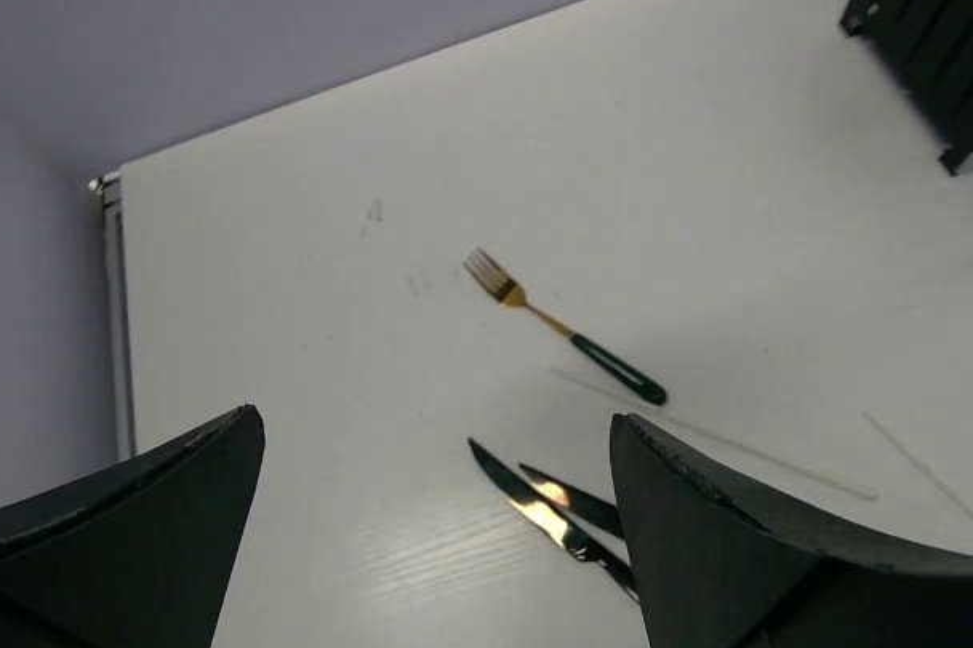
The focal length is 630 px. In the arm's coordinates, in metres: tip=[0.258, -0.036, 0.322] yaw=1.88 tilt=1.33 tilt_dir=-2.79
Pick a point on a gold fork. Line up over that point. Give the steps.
Gold fork: at (490, 276)
Spot straight below the gripper: (527, 568)
Offset right in the picture ~ -0.023 m
Offset up in the picture ~ 0.231 m
Picture right, in the arm's axes = (cos(yaw), sin(yaw)) = (cos(1.88), sin(1.88)) = (-0.304, 0.953)
Picture up, in the arm's axes = (-sin(yaw), cos(yaw)) = (-0.953, -0.304)
Move = offset right * picture right + offset up * picture up = -0.023 * (-0.304, 0.953) + 0.231 * (-0.953, -0.304) = (-0.213, -0.092) m
Goal = tip + move = (0.258, -0.036) + (-0.213, -0.092) = (0.045, -0.128) m
Length of the move = sqrt((-0.213)**2 + (-0.092)**2) = 0.232 m
Lined up before the move (within 0.02 m)? 0.232 >= 0.02, so no
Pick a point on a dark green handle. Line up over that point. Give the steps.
Dark green handle: at (615, 367)
Spot straight below the gripper: (527, 568)
Offset right in the picture ~ 0.071 m
Offset up in the picture ~ 0.142 m
Picture right, in the arm's axes = (cos(yaw), sin(yaw)) = (cos(1.88), sin(1.88)) = (-0.304, 0.953)
Picture up, in the arm's axes = (-sin(yaw), cos(yaw)) = (-0.953, -0.304)
Move = offset right * picture right + offset up * picture up = 0.071 * (-0.304, 0.953) + 0.142 * (-0.953, -0.304) = (-0.157, 0.024) m
Goal = tip + move = (0.258, -0.036) + (-0.157, 0.024) = (0.101, -0.012) m
Length of the move = sqrt((-0.157)**2 + 0.024**2) = 0.159 m
Lined up before the move (within 0.02 m)? 0.159 >= 0.02, so no
